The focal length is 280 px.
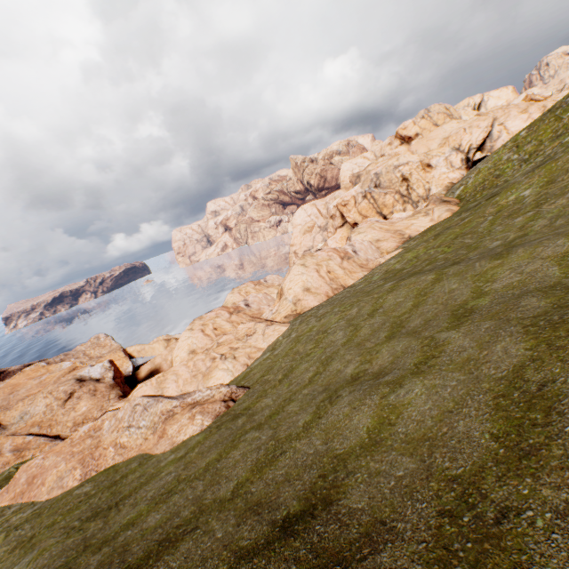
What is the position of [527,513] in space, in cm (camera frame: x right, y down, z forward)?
(310, 292, 362)

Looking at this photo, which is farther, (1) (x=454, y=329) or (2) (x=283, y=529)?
(1) (x=454, y=329)

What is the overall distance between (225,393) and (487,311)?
15239 millimetres

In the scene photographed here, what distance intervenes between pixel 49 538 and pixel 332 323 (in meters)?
17.4

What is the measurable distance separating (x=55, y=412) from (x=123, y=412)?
2056 centimetres

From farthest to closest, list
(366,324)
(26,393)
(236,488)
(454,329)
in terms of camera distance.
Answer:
(26,393)
(366,324)
(454,329)
(236,488)

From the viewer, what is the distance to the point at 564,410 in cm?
465

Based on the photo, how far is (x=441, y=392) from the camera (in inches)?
292

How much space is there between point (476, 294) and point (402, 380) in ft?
21.8

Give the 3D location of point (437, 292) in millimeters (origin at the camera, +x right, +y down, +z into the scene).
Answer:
(8128, 448, 15078)

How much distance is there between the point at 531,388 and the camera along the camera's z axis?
5.70 metres

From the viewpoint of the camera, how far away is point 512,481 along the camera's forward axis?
4.14 metres

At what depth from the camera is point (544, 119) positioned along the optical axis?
4669 centimetres

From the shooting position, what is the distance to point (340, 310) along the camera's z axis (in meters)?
22.3

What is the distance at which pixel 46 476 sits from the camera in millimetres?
17844

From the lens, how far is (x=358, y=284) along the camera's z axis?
3158 cm

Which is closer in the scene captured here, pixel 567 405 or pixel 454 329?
pixel 567 405

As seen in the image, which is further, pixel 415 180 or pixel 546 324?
pixel 415 180

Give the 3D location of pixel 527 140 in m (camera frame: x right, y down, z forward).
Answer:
(39.85, -23.68, 46.62)

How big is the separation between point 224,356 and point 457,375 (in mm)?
21060

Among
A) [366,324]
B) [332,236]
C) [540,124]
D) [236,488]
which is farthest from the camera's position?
[332,236]

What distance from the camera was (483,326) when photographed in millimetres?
9297

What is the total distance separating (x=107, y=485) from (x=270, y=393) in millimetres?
9162
